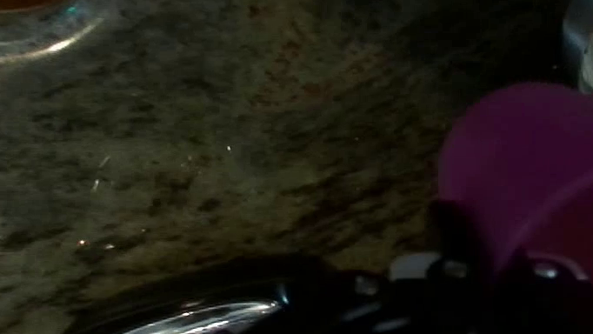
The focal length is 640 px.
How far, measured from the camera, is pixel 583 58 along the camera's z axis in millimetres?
320

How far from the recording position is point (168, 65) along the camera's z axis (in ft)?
1.058

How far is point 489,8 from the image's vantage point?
13.31 inches

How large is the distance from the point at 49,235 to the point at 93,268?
36mm

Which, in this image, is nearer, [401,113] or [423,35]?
[423,35]

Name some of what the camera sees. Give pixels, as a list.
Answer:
- cup (540, 143)

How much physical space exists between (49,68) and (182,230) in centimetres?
12.5

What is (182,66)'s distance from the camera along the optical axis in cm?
32.5

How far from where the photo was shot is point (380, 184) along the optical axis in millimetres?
402

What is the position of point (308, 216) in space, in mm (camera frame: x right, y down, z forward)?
(8, 31, 406)

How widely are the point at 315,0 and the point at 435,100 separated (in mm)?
99

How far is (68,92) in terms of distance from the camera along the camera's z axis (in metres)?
0.322

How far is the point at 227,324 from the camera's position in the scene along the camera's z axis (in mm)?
401

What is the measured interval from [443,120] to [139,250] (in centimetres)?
20.0

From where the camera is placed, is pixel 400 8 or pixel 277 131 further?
pixel 277 131

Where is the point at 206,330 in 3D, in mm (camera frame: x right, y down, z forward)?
(-56, 102, 402)

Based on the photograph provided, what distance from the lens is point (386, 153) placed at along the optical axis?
1.267 ft

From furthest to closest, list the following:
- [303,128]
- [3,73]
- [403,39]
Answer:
[303,128] → [403,39] → [3,73]
